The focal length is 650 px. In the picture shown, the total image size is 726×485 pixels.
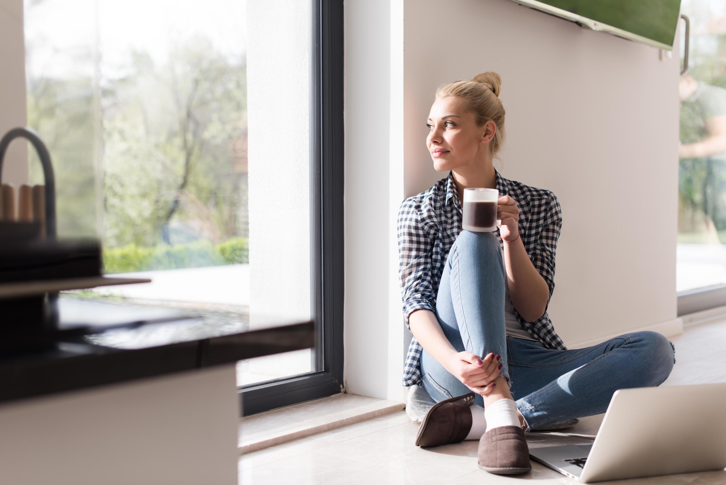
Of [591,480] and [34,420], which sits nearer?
[34,420]

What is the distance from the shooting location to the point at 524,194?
5.41 ft

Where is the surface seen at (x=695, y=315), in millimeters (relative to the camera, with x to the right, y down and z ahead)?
(1632, 358, 3203)

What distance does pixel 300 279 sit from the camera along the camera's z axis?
5.85ft

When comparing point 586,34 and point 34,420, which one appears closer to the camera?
point 34,420

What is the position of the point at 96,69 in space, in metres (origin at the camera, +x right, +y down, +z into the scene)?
(-0.28, -0.18, 0.70)

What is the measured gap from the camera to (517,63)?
1.99 metres

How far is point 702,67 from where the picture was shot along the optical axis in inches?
130

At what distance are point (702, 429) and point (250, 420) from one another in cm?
96

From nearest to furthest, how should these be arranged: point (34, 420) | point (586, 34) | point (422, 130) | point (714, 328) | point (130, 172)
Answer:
point (34, 420)
point (130, 172)
point (422, 130)
point (586, 34)
point (714, 328)

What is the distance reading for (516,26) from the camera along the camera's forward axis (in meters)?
1.99

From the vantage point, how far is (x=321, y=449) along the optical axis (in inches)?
54.3

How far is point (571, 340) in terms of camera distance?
7.18 ft

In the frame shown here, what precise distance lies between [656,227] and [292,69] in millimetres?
1703

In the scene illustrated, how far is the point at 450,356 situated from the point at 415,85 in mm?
740

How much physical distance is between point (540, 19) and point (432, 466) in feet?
4.83

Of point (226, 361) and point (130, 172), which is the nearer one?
point (226, 361)

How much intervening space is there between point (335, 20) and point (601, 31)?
43.0 inches

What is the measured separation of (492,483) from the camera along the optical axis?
116 centimetres

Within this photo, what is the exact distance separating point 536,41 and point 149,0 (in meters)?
1.22

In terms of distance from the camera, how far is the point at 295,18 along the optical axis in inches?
68.9

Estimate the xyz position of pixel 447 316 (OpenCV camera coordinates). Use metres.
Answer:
(0.18, 0.16, 1.39)

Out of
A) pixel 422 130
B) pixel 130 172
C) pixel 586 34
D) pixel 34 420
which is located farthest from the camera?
pixel 586 34
